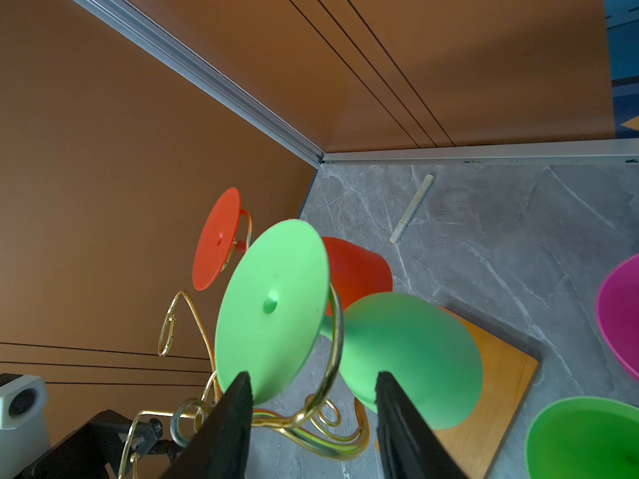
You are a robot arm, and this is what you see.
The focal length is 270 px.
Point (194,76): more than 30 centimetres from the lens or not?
Yes
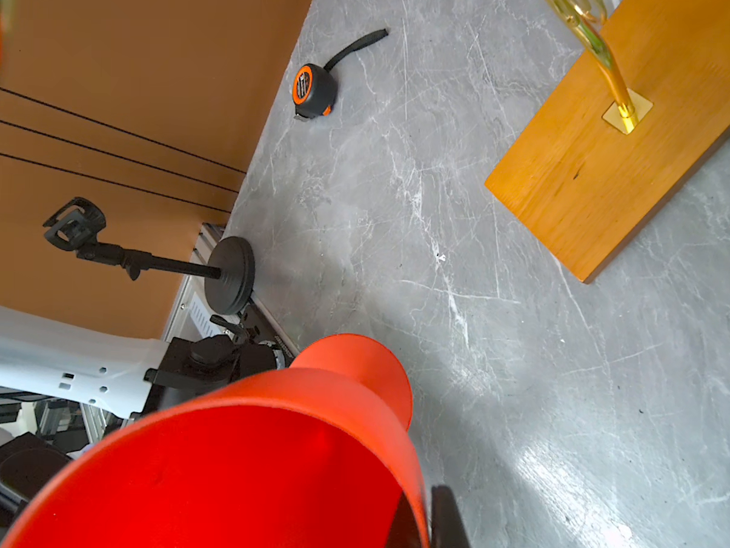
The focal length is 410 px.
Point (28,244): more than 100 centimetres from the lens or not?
No
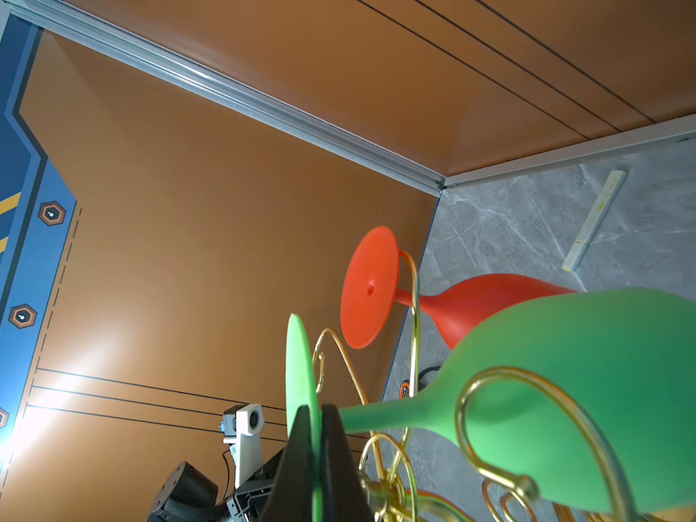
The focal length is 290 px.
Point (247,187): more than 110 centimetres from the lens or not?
No
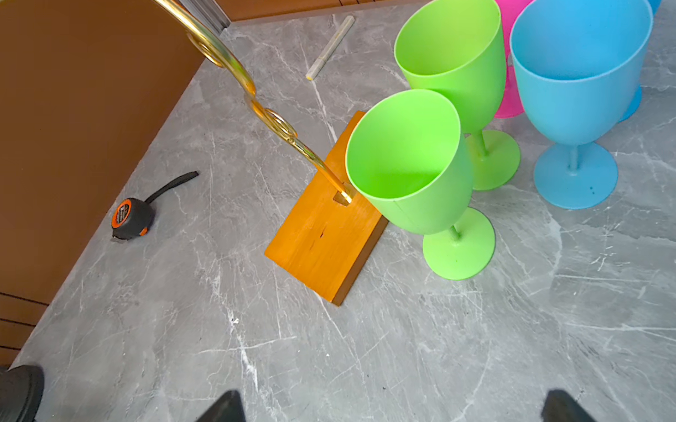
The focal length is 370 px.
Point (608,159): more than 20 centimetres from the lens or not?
Yes
